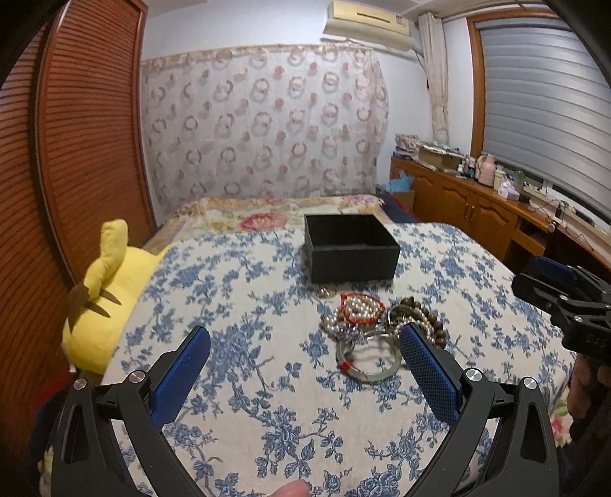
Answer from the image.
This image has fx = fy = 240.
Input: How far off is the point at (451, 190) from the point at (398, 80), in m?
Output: Around 1.353 m, point to point.
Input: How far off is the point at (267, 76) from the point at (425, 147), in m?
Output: Around 1.497 m, point to point.
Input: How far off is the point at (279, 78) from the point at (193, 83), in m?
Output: Around 0.779 m, point to point.
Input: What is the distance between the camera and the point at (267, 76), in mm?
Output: Approximately 1589 mm.
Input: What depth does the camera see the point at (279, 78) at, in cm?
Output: About 161.7 cm.
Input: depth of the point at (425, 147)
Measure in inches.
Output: That's 63.5 in.
